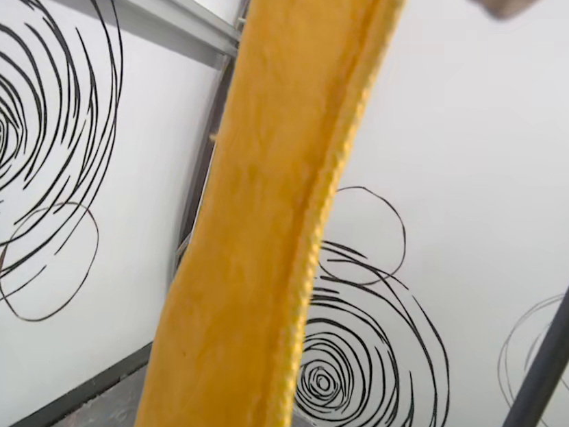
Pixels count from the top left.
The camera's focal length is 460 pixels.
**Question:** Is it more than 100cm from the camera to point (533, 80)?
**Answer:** no

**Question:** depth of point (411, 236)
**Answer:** about 55.4cm

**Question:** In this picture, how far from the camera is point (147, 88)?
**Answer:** about 48.9cm

